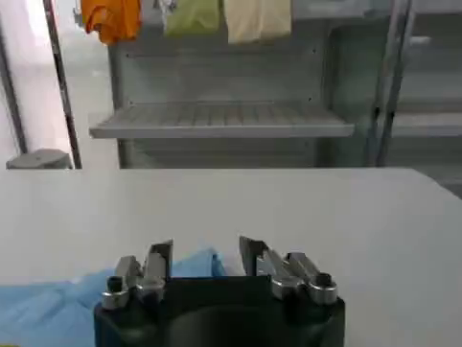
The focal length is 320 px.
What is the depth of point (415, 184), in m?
0.485
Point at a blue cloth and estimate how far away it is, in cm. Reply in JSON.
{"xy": [36, 316], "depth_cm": 27.3}
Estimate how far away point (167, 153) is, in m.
1.485
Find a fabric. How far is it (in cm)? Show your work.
Position in the image: (258, 18)
Opposite edges: (226, 21), (290, 21)
Apparent span = 290 - 226 = 64 px
Physical span ≈ 18.9 cm
Depth = focal length * physical span / apparent span = 320 * 18.9 / 64 = 94.5 cm
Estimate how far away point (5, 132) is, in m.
1.829
